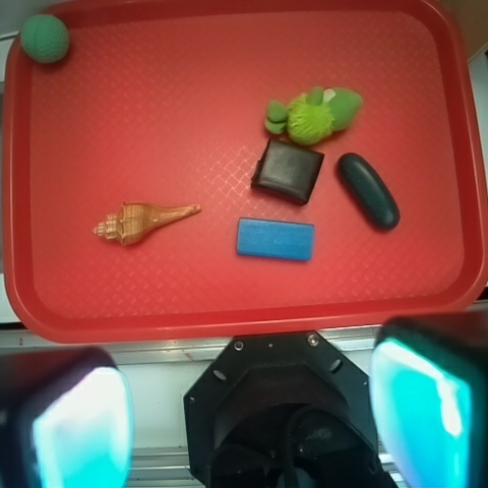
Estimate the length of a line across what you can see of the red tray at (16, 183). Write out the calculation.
Real size: about 40.4 cm
Opposite edges: (2, 171), (483, 171)
Size in the image = 483 - 2 = 481 px
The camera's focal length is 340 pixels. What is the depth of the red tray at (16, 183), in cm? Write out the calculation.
Distance from the camera = focal length * real size / size in the image = 340 * 40.4 / 481 = 28.6 cm
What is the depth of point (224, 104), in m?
0.285
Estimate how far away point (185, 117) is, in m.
0.284
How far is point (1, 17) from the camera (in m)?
0.275
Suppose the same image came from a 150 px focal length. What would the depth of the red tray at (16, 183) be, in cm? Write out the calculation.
Distance from the camera = focal length * real size / size in the image = 150 * 40.4 / 481 = 12.6 cm
